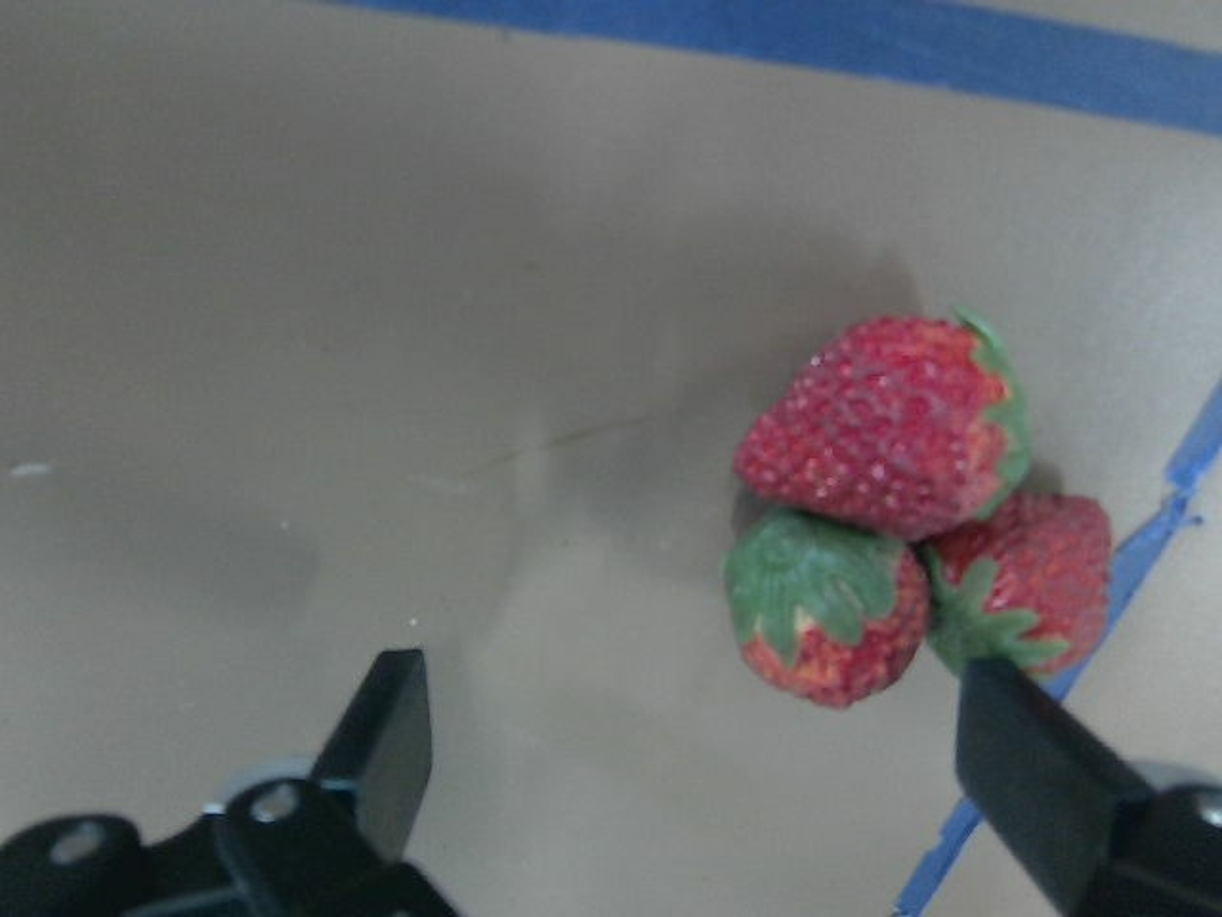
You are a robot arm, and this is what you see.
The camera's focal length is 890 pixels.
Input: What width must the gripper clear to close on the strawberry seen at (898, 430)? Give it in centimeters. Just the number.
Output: 3.4
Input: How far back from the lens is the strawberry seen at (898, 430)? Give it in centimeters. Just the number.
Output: 11.7
